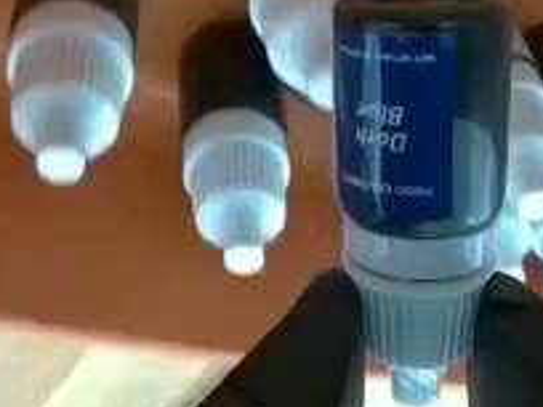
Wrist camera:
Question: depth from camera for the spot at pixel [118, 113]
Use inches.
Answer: 4.9in.

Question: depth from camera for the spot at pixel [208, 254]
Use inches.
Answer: 6.4in.

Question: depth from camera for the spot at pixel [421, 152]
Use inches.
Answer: 3.3in.

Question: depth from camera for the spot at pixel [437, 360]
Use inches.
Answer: 3.7in.

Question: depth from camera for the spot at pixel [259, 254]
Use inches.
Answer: 5.4in.

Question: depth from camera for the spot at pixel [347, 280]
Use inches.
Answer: 4.0in.

